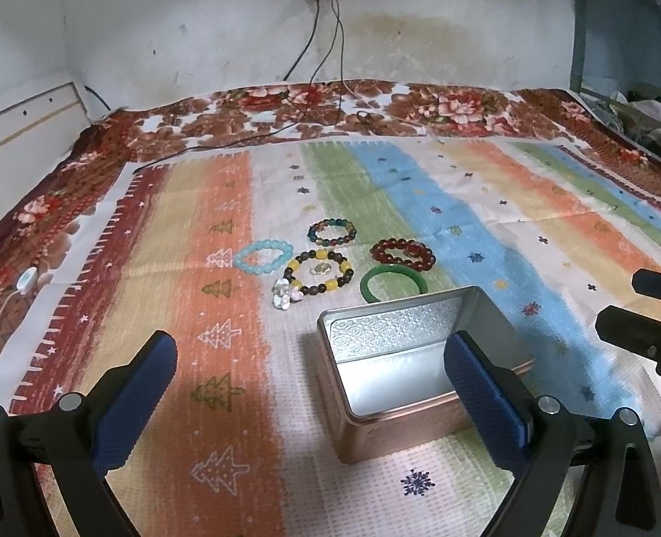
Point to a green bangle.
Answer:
(394, 284)

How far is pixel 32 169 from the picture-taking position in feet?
1.982

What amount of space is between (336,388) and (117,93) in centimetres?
128.6

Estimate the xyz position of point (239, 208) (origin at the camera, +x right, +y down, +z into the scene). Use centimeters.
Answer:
(-14.3, -9.4, 50.5)

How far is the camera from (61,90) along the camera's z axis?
0.725 meters

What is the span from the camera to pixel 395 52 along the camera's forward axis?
99.8 cm

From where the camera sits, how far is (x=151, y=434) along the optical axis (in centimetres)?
20.8

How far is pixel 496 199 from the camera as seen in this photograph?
1.762ft

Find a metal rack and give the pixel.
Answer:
(655, 125)

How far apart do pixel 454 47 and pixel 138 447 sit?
1.413 meters

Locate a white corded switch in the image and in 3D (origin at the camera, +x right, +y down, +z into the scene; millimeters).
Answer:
(26, 280), at (-429, 28, 321)

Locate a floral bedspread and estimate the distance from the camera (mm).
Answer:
[51,211], 489 mm

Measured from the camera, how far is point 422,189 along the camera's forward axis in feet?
1.846

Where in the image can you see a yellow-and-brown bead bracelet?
(318,273)

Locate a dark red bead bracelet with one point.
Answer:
(403,254)

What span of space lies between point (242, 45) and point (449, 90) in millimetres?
738

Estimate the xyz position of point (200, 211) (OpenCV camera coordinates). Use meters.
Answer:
(-0.209, -0.090, 0.499)

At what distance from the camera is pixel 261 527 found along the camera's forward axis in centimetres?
16.4

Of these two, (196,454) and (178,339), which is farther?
(178,339)

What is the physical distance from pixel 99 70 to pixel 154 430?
1.276 meters

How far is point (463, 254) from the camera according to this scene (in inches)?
16.42

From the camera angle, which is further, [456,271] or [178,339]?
[456,271]

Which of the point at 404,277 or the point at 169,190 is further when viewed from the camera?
the point at 169,190
